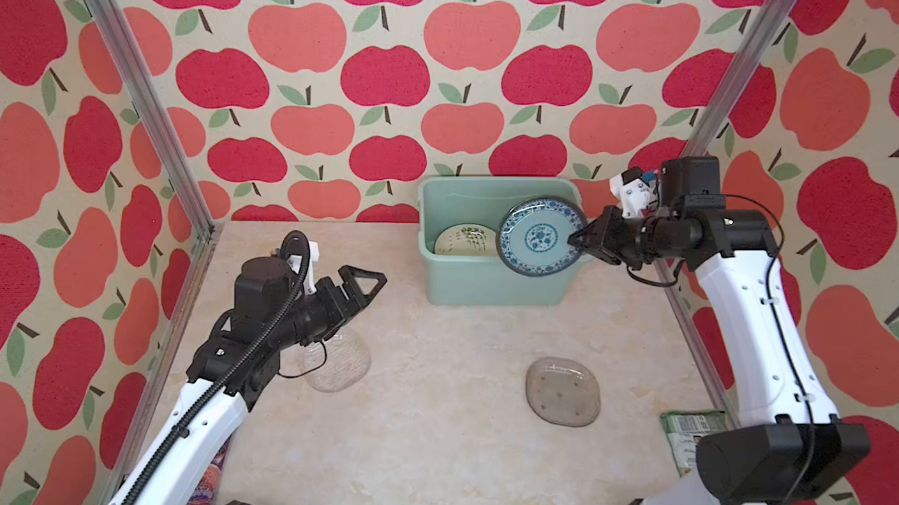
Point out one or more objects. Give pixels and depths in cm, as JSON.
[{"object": "grey glass plate", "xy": [561, 390], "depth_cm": 94.1}]
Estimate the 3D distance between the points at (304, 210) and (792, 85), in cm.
105.4
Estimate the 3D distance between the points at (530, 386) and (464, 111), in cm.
60.2
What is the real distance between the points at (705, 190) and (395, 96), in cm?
64.8
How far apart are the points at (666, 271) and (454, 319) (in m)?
0.591
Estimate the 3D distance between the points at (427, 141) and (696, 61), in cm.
56.8
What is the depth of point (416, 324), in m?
1.047
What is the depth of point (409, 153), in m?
1.108
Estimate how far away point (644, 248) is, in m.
0.631
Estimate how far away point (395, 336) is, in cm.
103.3
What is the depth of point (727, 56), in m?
0.919
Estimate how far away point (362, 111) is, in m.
1.034
